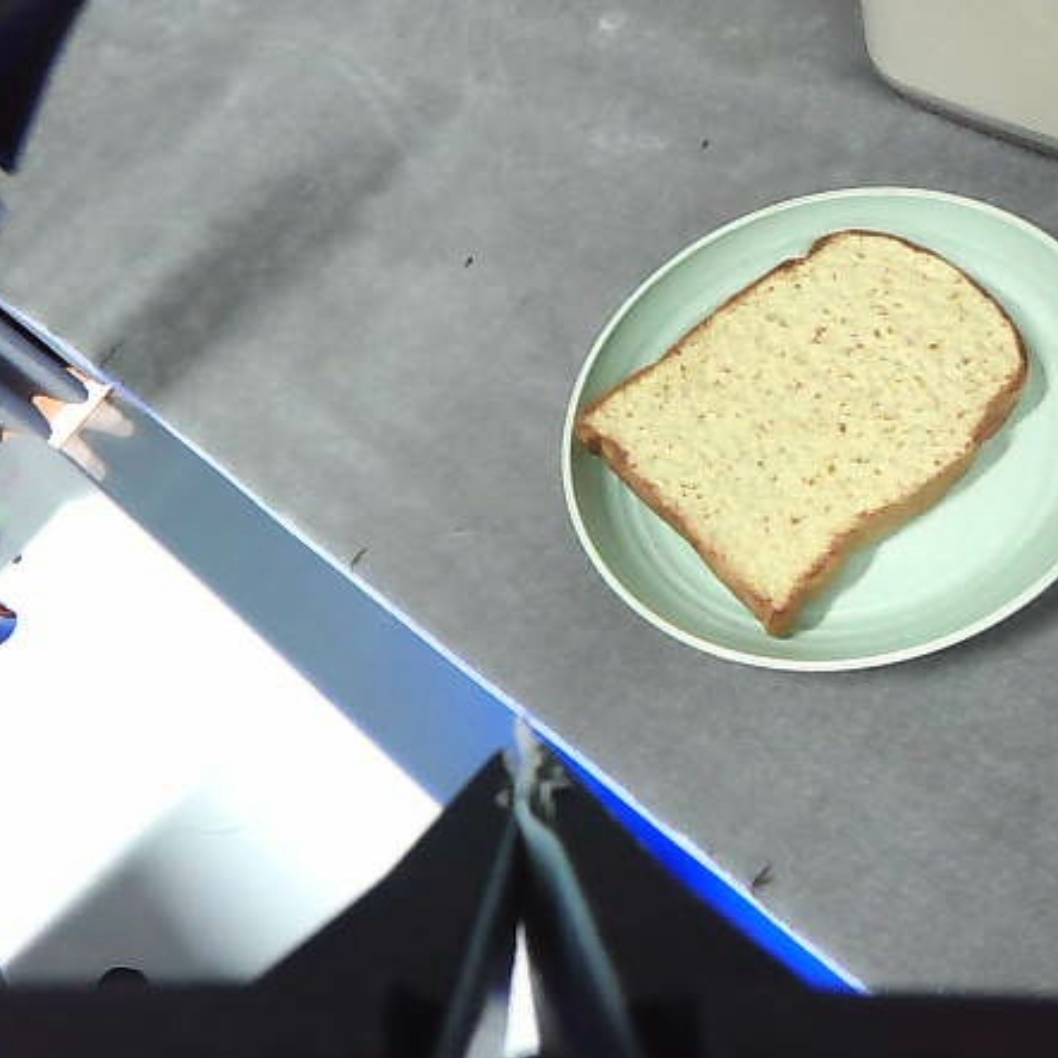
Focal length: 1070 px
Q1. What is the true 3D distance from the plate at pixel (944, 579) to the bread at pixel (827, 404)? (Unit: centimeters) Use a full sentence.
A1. The plate at pixel (944, 579) and the bread at pixel (827, 404) are 7.4 cm apart.

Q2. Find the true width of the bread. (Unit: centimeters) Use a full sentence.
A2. The bread measures 13.9 cm across.

